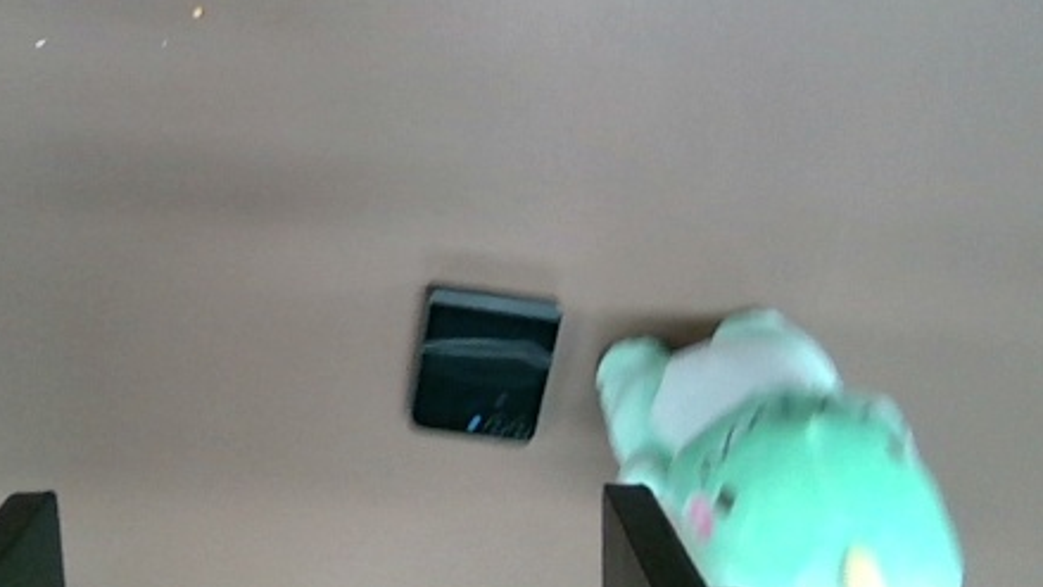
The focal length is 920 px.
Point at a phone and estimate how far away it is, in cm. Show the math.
Position in the image: (483, 362)
Endpoints: (417, 354), (549, 372)
Size in pixels = sqrt((549 - 417)^2 + (372 - 354)^2) = 133 px
Real size ≈ 7.2 cm
Depth = focal length * real size / size in pixels = 920 * 7.2 / 133 = 49.8 cm
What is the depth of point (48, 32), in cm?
45.9
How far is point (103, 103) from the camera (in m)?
0.469
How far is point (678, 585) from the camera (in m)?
0.116
